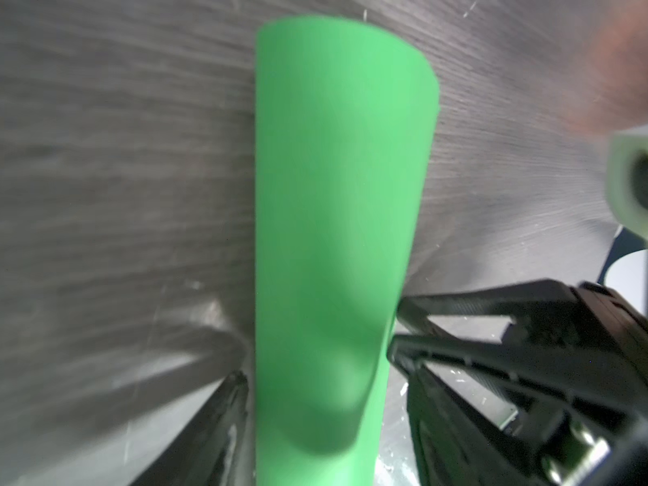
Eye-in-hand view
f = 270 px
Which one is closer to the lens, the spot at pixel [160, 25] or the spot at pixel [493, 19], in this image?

Of the spot at pixel [160, 25] and the spot at pixel [493, 19], the camera is closer to the spot at pixel [160, 25].

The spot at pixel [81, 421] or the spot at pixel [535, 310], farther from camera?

Between the spot at pixel [81, 421] and the spot at pixel [535, 310], the more distant from the lens is the spot at pixel [535, 310].

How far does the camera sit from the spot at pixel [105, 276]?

The depth of the spot at pixel [105, 276] is 0.071 m.

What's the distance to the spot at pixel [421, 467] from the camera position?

The spot at pixel [421, 467] appears at a camera distance of 0.085 m.

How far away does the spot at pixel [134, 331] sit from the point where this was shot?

Relative to the camera, the spot at pixel [134, 331] sits at a depth of 0.080 m.

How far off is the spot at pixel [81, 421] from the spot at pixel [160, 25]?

The spot at pixel [160, 25] and the spot at pixel [81, 421] sit about 0.102 m from each other.

